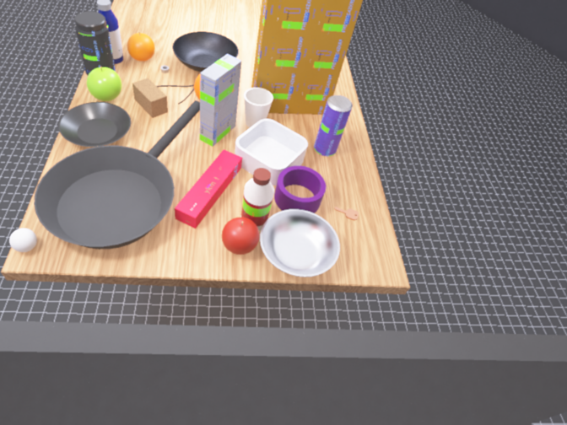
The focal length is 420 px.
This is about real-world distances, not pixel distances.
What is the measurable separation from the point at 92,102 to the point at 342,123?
551mm

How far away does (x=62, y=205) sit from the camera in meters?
0.75

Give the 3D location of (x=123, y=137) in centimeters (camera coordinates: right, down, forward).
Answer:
(-34.8, -16.2, 88.4)

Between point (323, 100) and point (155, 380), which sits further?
point (323, 100)

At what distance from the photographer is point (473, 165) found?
80.41 inches

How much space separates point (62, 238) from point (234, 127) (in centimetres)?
45.9

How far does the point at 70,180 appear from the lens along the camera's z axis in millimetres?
776

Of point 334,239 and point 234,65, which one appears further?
point 234,65

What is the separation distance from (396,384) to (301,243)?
453mm

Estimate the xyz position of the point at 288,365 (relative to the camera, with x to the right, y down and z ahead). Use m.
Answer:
(0.003, 0.108, 0.294)

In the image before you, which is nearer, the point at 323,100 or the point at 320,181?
the point at 320,181

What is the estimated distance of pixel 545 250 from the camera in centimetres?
177.4

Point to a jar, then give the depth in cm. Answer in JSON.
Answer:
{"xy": [94, 41], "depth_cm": 91.2}

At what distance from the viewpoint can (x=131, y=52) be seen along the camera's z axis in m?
1.03

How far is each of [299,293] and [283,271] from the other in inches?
30.49

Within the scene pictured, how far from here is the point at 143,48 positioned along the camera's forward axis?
3.352 ft

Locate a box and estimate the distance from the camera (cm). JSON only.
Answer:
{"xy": [207, 189], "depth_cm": 78.9}

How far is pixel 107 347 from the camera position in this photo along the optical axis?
26.2cm

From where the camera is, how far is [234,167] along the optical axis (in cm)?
83.6

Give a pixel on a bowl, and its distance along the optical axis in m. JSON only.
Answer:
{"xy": [202, 49], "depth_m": 1.129}
